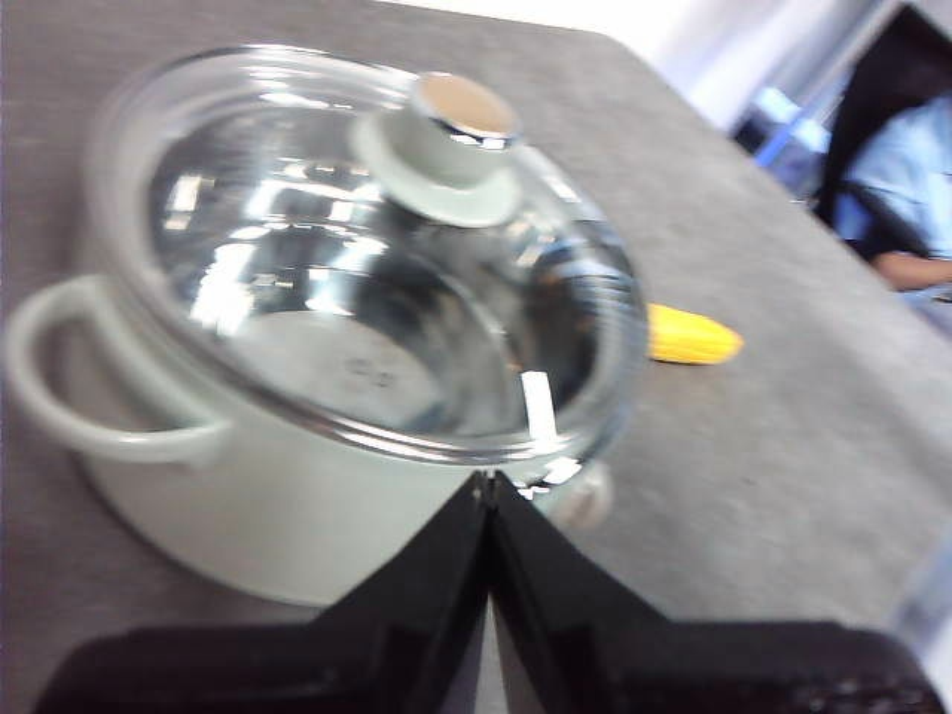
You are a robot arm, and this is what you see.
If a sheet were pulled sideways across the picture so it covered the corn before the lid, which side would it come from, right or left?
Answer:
right
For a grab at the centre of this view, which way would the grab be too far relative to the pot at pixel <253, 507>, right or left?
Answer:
right
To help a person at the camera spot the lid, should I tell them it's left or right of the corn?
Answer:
left
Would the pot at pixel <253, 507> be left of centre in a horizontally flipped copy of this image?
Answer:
no
